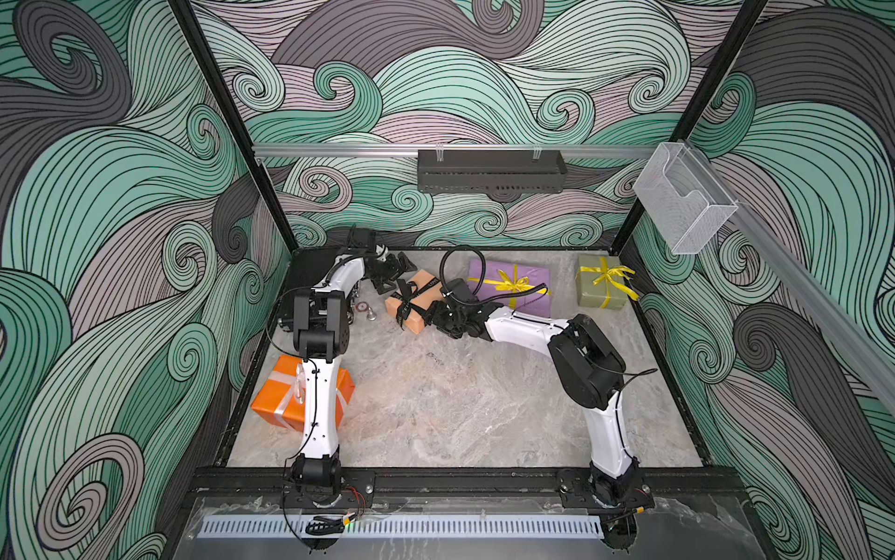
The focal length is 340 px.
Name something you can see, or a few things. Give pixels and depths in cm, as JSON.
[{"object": "black base rail", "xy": [210, 488], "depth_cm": 75.9}, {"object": "olive green gift box", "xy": [601, 280], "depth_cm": 105.4}, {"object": "white slotted cable duct", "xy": [253, 526], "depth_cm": 71.0}, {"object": "yellow ribbon on green box", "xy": [610, 276], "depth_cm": 106.2}]
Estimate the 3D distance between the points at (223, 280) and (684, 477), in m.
1.219
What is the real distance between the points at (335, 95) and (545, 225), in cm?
78.1
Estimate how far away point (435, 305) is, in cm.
88.1
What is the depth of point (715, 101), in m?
0.838
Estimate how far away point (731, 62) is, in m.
0.788
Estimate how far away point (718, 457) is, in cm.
82.5
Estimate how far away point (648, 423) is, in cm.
84.3
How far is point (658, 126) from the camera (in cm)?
94.2
